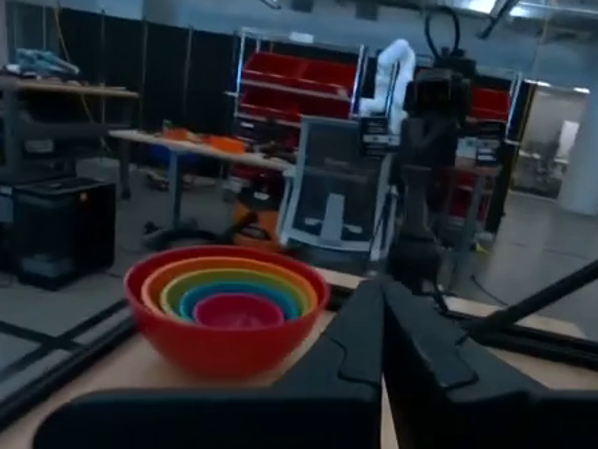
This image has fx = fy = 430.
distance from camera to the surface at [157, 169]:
14.2 feet
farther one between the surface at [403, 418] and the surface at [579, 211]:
the surface at [579, 211]
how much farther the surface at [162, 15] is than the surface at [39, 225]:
7.7 feet
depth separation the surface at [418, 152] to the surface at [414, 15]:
12.7 feet
